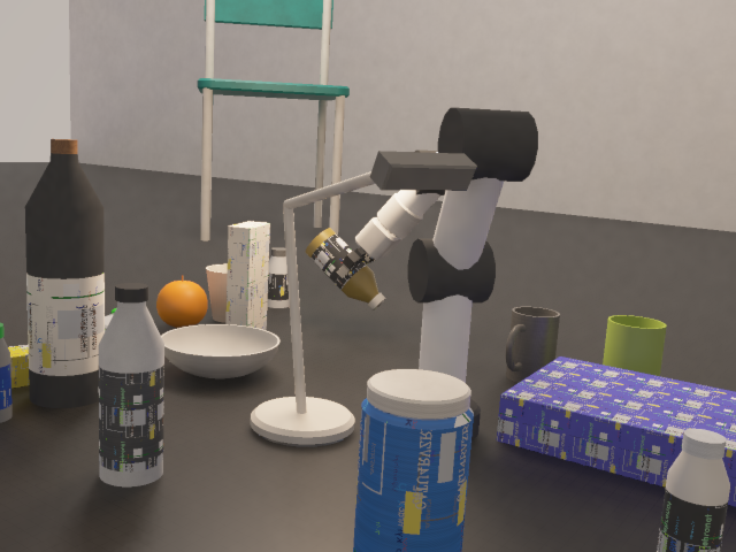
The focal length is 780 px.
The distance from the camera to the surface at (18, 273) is 1.7m.
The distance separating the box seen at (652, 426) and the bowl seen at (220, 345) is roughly 0.6m.
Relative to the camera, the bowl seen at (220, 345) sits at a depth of 1.1m.
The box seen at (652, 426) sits 0.8m from the camera.
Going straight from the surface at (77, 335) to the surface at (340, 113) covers 1.5m.
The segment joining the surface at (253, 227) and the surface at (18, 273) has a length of 0.7m.
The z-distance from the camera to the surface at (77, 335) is 0.9m.
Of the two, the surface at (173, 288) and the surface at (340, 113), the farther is the surface at (340, 113).
